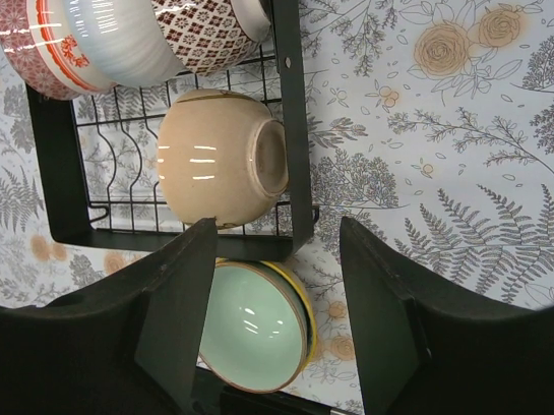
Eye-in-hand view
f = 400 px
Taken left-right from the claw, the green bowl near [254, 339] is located 1 in to the left.
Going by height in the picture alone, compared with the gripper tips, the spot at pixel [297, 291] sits lower.
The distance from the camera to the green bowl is 15 in.
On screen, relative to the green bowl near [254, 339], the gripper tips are higher.
